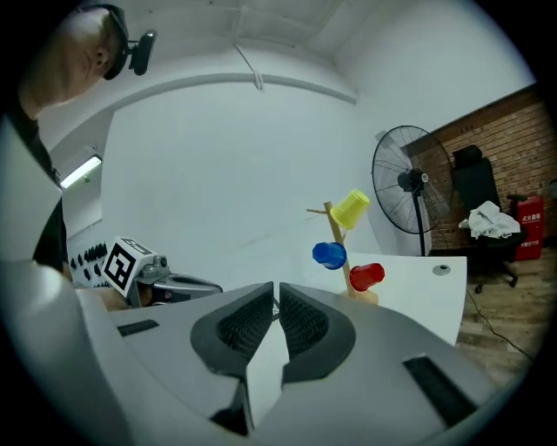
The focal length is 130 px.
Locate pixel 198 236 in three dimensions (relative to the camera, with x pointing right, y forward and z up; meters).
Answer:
(-0.331, 0.498, -0.065)

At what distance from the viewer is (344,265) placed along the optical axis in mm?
342

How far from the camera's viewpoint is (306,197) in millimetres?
702

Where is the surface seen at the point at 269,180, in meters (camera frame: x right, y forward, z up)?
(-0.046, 0.640, 0.201)

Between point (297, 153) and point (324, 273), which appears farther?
point (297, 153)

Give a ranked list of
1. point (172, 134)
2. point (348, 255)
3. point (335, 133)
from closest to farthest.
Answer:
point (172, 134) → point (348, 255) → point (335, 133)

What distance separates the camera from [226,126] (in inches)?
23.55

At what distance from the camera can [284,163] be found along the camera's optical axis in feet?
2.245

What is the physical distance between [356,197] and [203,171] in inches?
23.98

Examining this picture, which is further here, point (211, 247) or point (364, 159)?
point (364, 159)

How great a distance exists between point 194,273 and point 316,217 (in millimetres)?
648

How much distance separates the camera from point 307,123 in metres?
0.804

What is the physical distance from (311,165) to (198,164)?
612 millimetres

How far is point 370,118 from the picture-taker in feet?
3.691

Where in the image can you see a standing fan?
(409, 186)

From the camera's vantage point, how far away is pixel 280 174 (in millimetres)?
667

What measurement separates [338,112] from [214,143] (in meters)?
1.191

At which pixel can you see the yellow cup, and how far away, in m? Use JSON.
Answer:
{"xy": [351, 210], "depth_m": 0.273}

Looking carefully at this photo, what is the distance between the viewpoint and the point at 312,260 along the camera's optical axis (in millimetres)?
659
